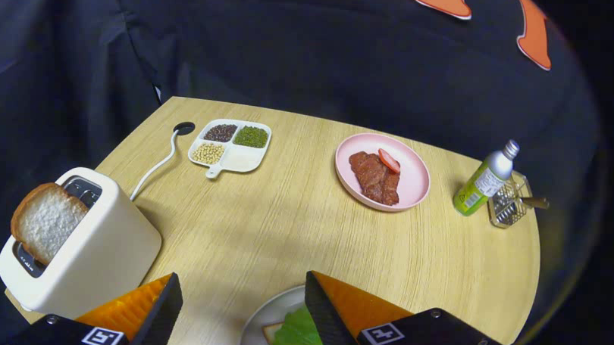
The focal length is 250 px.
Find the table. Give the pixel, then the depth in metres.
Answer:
(282, 235), 0.373 metres

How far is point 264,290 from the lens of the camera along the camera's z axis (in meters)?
0.304

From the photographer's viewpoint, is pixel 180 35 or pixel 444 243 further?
pixel 180 35

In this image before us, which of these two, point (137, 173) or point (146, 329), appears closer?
point (146, 329)

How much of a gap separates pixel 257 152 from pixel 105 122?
2.181ft

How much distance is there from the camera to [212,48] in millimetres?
645

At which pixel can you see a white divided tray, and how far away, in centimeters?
[230,147], 48.2 centimeters

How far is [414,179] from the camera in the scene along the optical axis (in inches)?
19.06

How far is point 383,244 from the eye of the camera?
1.250ft

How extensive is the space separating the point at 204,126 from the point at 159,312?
21.55 inches

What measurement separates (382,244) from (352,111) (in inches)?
16.87

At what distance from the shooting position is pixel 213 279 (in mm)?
303

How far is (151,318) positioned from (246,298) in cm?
25.3

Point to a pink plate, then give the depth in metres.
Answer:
(382, 171), 0.447 metres

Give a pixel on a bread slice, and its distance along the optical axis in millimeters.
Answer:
(270, 334), 237 millimeters

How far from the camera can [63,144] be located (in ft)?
1.748

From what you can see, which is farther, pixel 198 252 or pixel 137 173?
pixel 137 173

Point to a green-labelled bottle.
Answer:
(485, 178)

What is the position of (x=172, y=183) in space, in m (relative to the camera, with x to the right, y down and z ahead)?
(-0.251, 0.024, 0.418)

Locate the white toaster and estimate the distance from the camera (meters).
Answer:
[92, 250], 0.171 meters

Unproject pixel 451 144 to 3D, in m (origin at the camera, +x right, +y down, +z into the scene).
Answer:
(0.414, -0.087, 0.612)

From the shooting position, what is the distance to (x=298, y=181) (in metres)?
0.456

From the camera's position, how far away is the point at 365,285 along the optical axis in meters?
0.327
